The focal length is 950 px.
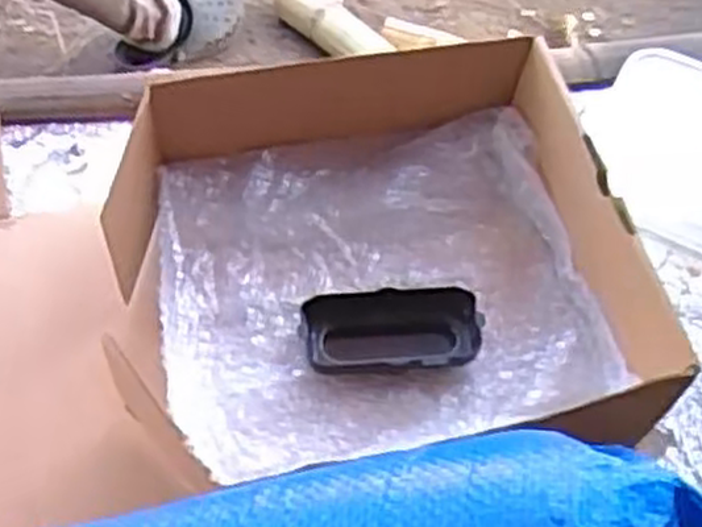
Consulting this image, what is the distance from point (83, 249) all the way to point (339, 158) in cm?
18.5

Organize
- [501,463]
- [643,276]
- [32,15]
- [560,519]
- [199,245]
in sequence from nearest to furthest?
1. [560,519]
2. [501,463]
3. [643,276]
4. [199,245]
5. [32,15]

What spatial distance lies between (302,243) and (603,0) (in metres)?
1.44

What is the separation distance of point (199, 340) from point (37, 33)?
4.052 ft

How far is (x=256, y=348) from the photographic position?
594mm

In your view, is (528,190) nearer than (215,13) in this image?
Yes

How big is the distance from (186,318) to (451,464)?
28.5 cm

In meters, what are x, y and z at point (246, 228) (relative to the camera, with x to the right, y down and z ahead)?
(-0.069, -0.023, 0.631)

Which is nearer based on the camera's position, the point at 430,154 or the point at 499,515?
the point at 499,515

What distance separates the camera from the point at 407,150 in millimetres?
664

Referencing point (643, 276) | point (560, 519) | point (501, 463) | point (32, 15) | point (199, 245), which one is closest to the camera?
point (560, 519)

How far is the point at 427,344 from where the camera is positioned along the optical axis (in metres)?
0.61

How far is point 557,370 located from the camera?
593mm

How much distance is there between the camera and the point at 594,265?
23.65 inches

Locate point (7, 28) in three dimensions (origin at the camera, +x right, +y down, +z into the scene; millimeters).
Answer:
(-588, -402, 1650)

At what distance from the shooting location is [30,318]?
0.65m

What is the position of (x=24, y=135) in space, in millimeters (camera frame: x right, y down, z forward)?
(-233, -92, 687)

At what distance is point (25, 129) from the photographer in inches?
27.03

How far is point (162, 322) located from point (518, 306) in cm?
22.6

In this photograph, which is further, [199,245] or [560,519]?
[199,245]

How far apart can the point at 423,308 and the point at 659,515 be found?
308mm

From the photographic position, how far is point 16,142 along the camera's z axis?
68.7 cm

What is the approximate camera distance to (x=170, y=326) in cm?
57.0
